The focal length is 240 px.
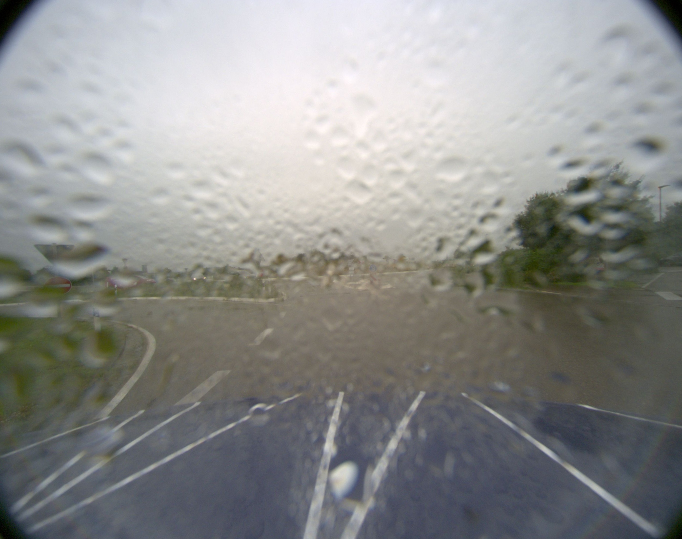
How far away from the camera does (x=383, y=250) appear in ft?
55.2

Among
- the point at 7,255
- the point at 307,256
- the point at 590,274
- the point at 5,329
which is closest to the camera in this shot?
the point at 7,255

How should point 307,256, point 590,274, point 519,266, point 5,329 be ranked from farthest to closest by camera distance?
point 307,256
point 519,266
point 590,274
point 5,329

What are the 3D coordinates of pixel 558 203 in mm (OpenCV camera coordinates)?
(12458, -3979, 13801)

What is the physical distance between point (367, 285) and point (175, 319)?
1187cm

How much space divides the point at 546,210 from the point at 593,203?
6.66 ft

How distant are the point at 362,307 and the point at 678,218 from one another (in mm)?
39703

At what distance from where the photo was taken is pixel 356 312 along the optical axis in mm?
9272

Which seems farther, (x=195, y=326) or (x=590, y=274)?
(x=590, y=274)

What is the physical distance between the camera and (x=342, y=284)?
21.1 m

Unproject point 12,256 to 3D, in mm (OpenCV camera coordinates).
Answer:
(-9673, -456, 7016)

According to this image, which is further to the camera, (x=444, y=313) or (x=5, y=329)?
(x=5, y=329)

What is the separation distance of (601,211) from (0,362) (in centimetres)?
2285

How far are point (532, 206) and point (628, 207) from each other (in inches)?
308

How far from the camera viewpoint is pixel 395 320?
291 inches

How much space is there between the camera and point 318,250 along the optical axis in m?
53.7

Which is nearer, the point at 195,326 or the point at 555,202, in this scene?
the point at 195,326

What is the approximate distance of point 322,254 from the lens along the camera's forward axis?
49.7m

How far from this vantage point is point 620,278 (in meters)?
14.7

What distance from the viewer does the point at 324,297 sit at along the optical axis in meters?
14.5

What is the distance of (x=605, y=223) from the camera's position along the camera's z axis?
11824 mm

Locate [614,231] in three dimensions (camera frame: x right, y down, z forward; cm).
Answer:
(1397, -208, 1231)

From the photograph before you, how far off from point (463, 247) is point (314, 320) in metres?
68.4
